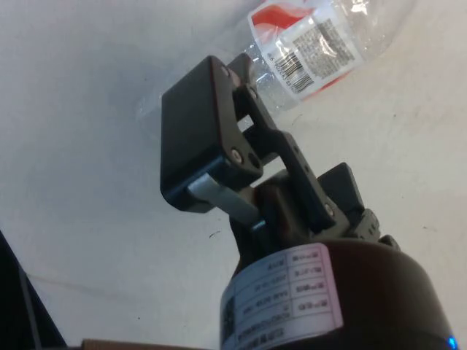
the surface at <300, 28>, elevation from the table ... 2.2 inches.
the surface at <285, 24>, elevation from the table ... 2.1 inches.
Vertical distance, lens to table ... 12.0 inches.
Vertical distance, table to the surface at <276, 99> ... 2.5 inches.
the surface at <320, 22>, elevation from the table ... 2.2 inches.
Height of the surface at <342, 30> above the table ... 2.4 inches.
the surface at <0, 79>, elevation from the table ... 0.0 inches.
